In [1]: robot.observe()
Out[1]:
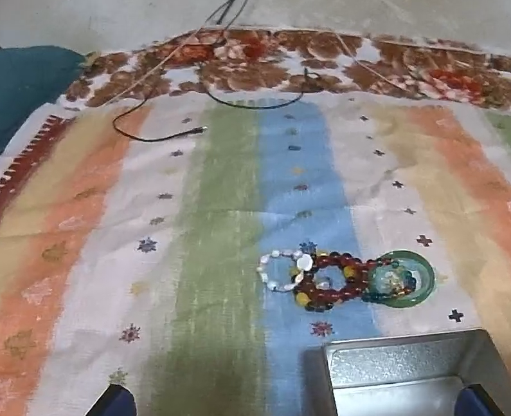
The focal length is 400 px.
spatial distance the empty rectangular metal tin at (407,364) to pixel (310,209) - 10.1 inches.
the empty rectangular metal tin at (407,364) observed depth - 11.4 inches.
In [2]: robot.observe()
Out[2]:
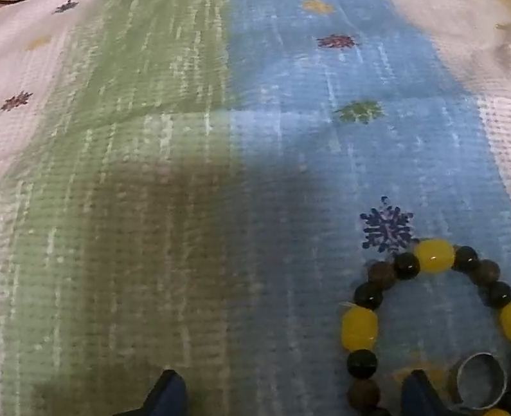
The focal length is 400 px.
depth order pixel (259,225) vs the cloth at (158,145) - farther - The cloth at (158,145).
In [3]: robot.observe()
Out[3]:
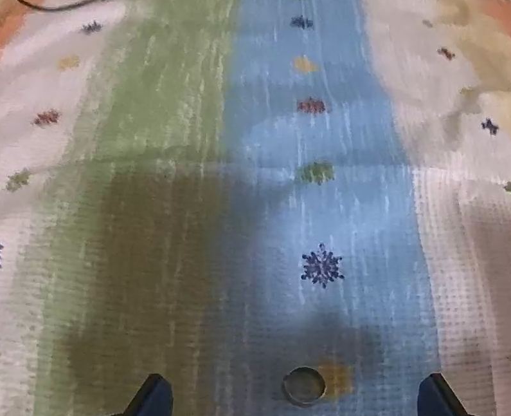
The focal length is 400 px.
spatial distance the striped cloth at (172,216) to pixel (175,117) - 3.1 inches.
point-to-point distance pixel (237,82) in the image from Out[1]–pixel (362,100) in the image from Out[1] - 11.2 inches.
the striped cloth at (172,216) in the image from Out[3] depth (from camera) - 8.3 inches.
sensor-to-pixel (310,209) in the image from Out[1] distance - 20.0 inches.
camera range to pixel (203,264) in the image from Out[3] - 7.8 inches.
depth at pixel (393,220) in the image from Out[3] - 8.5 inches.
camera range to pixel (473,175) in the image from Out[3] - 9.4 inches.
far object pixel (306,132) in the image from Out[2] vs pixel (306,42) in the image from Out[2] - Pixel (306,42) in the image from Out[2].
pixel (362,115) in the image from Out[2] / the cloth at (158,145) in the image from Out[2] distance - 3.5 inches.
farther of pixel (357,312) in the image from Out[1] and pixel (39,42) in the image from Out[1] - Pixel (39,42) in the image from Out[1].
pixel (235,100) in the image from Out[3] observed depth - 10.4 inches.
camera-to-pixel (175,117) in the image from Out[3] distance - 10.0 inches.
